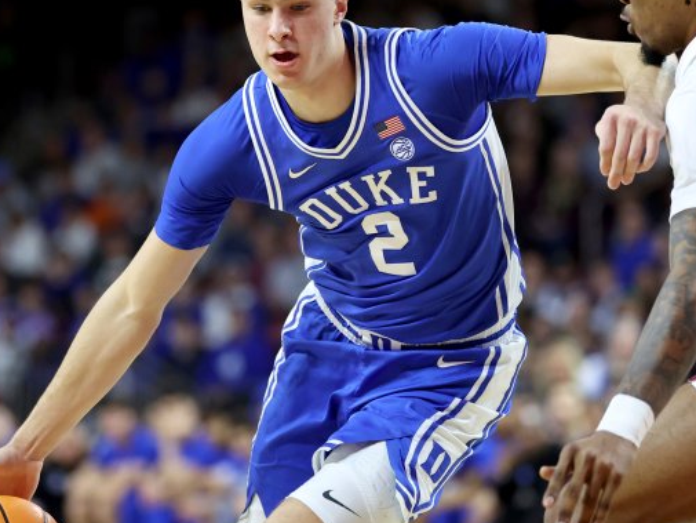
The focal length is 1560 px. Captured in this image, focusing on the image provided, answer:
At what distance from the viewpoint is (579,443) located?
381 centimetres

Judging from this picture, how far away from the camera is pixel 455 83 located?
5.56 meters

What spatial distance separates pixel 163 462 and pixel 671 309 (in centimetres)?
1161

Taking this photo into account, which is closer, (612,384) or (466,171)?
(466,171)

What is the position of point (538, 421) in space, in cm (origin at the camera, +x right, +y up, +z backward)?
(154, -129, -1255)

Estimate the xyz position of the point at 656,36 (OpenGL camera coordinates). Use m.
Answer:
(0.94, 0.68, -4.72)

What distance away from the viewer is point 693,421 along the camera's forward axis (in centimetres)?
461

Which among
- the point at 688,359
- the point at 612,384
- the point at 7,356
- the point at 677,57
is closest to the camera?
the point at 688,359

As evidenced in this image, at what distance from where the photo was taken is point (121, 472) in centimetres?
1514

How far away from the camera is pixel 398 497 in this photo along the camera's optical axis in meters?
5.53

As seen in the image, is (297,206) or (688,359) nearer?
(688,359)

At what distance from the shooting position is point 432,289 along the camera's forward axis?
5.82 meters

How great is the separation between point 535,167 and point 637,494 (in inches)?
520

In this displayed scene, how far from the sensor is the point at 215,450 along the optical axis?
14.9 meters

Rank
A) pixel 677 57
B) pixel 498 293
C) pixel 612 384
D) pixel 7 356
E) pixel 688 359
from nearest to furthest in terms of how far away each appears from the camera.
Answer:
pixel 688 359, pixel 677 57, pixel 498 293, pixel 612 384, pixel 7 356

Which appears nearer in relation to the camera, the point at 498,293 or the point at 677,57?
the point at 677,57

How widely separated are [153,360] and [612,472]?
43.7ft

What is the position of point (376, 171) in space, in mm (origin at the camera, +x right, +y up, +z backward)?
(105, 325, -5663)

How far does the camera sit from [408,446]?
5.63 meters

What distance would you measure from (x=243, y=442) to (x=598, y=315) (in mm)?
3563

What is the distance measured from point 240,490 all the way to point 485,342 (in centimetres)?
883

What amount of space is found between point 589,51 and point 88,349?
7.29 ft

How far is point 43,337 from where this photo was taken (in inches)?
663
